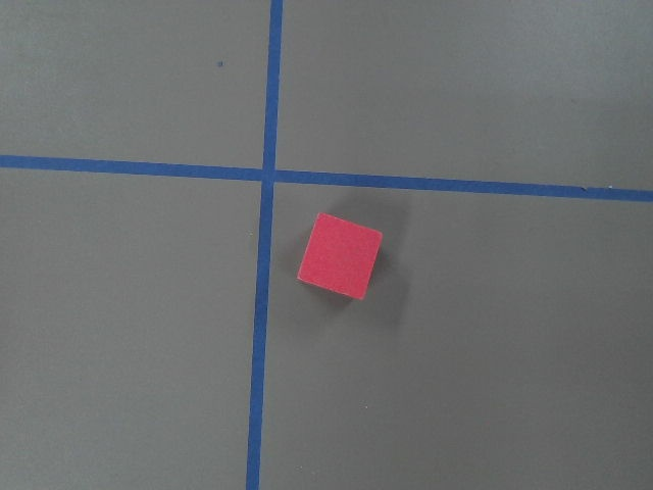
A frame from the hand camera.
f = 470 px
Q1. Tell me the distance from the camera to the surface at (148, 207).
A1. Roughly 15.0 inches.

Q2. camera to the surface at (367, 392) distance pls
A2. Roughly 15.1 inches from the viewpoint.

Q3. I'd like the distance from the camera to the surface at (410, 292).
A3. Estimated at 15.4 inches.

